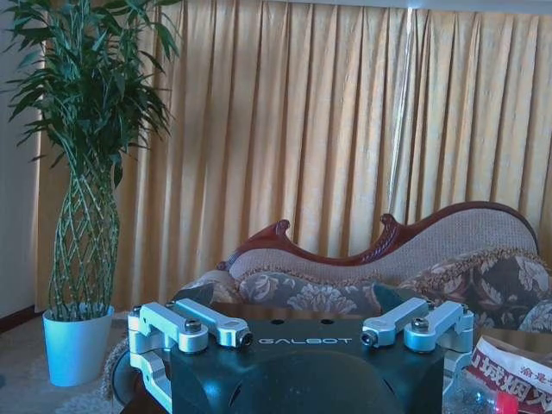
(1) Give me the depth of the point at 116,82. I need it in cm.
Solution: 151.8 cm.
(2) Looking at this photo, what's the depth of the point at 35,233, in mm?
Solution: 2426 mm.
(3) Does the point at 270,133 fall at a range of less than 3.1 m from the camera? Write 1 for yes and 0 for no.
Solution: 1
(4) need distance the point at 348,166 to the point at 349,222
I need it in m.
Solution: 0.389 m.
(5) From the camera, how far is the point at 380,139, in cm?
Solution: 231.3 cm.
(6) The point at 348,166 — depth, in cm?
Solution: 234.1 cm.
